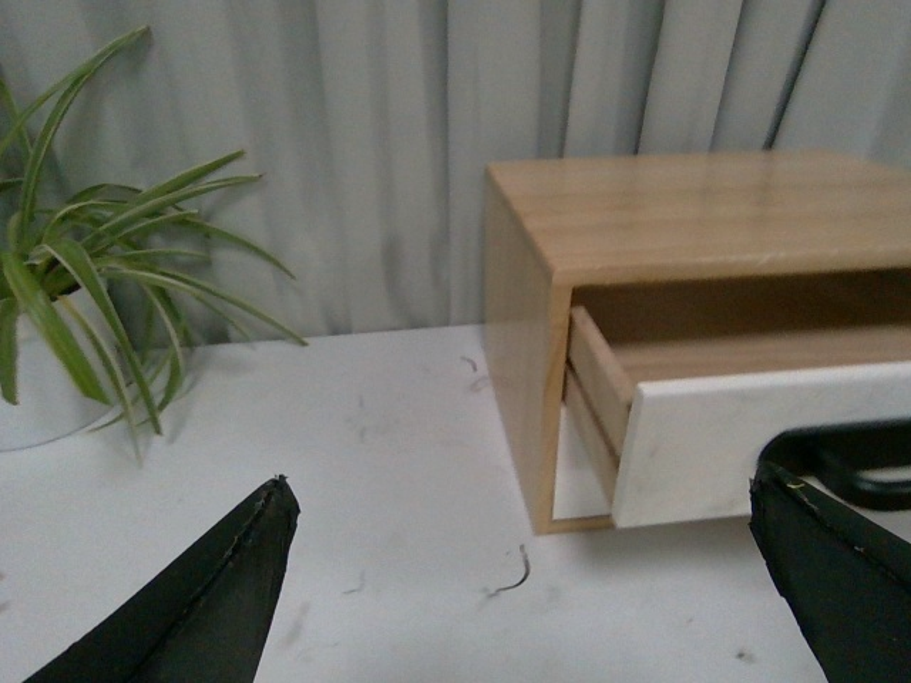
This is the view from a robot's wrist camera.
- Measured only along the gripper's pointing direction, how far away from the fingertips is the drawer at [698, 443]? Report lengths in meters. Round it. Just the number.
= 0.11
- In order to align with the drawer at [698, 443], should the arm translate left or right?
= right
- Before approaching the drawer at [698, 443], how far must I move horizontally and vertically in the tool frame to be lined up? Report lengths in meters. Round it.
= 0.09 to the right; 0.08 down
